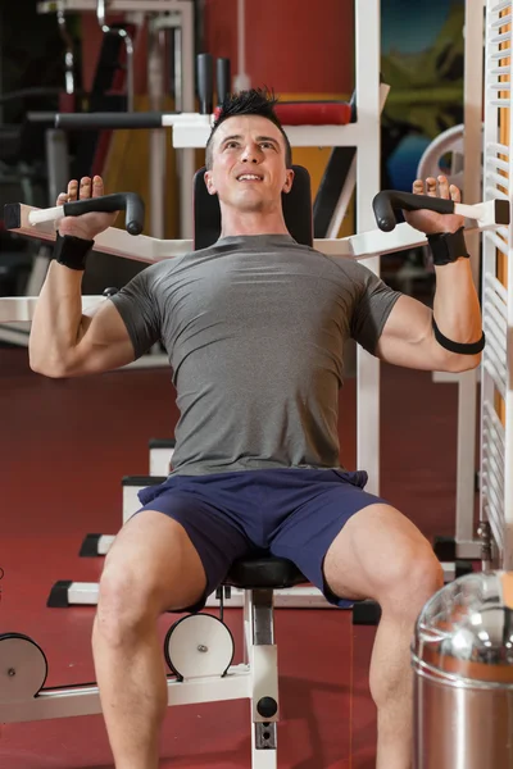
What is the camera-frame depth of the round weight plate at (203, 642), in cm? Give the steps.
Edge pixels: (164, 646), (234, 647)
Real span across the view ~ 12.4 cm
Apparent span = sqrt((234 - 164)**2 + (647 - 646)**2) = 70 px
Focal length ~ 2480 px
Depth = focal length * real span / apparent span = 2480 * 12.4 / 70 = 439.3 cm
